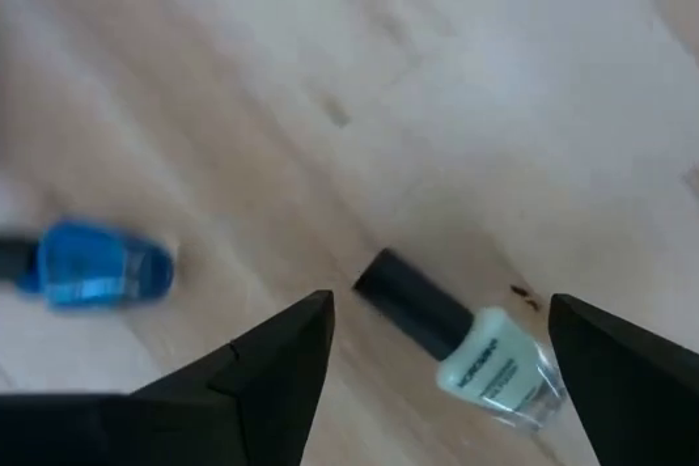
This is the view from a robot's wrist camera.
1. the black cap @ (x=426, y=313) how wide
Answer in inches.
around 0.6 in
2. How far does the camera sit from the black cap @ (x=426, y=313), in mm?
around 120 mm
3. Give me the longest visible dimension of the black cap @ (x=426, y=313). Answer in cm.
around 3.4 cm
